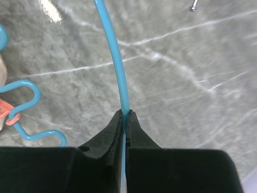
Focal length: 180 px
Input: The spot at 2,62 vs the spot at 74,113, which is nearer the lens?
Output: the spot at 2,62
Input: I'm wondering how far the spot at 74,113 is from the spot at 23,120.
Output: About 6.5 cm.
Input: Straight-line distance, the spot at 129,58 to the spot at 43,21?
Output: 12.4 cm
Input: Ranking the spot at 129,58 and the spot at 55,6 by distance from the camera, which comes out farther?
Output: The spot at 129,58 is further away.
